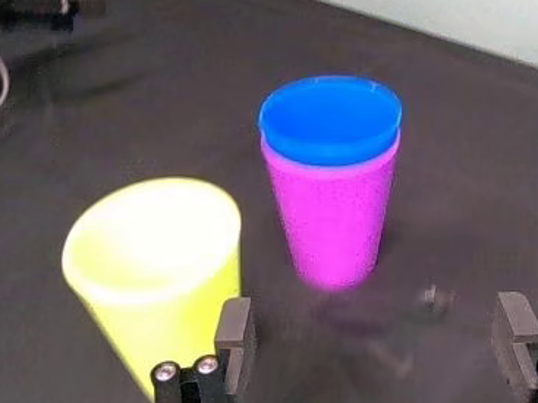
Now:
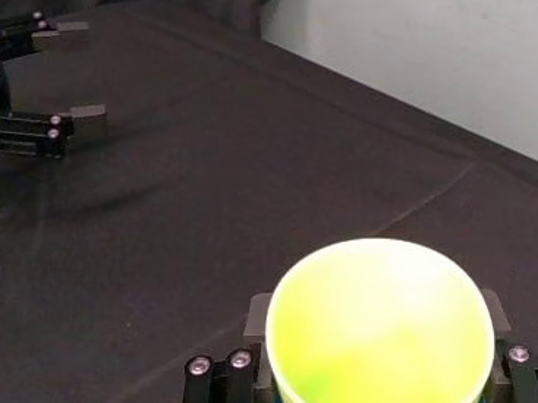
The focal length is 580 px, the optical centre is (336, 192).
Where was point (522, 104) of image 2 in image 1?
[450, 21]
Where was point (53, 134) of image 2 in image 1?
[64, 10]
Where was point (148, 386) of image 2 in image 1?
hidden
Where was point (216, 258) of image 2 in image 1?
[201, 116]
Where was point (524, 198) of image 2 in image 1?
[444, 65]
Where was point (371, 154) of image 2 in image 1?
[320, 43]
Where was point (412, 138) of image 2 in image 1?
[353, 31]
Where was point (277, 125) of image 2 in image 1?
[238, 28]
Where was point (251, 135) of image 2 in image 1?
[216, 36]
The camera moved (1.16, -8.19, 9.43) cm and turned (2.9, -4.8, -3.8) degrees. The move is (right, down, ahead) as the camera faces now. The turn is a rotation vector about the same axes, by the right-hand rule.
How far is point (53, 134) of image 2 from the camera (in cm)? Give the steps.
Match in image 1: (64, 10)
Lens distortion: small
With the camera's turn undone = (64, 10) rotated by (-2.9, 4.8, 3.8) degrees = (136, 32)
Shift in y = 32 - 134 = -102 px
Pixels from centre = 32 - 192 = -160 px
Depth = (focal length * move down - pixels from centre * move ahead) / shift = (580 * (-8.19) - (-160) * 9.43) / (-102) = (-4750.2 - (-1508.8)) / (-102) = -3241.4 / (-102) = 31.8 cm
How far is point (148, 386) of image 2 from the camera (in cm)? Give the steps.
Match in image 1: hidden, so can't triangulate
Depth ≈ 28.0 cm
